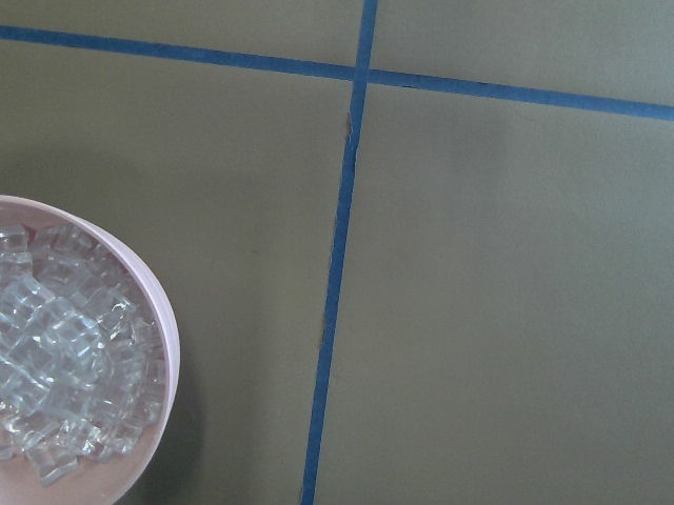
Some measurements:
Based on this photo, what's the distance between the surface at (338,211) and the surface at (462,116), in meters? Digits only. 0.115
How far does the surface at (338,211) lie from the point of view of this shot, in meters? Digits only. 0.363
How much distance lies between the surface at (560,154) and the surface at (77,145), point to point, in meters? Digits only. 0.359
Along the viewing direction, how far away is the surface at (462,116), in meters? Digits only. 0.358
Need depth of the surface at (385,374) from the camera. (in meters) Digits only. 0.370
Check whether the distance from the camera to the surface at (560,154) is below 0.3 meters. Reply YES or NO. NO
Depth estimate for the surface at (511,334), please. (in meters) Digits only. 0.368
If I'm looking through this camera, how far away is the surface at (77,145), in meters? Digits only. 0.362
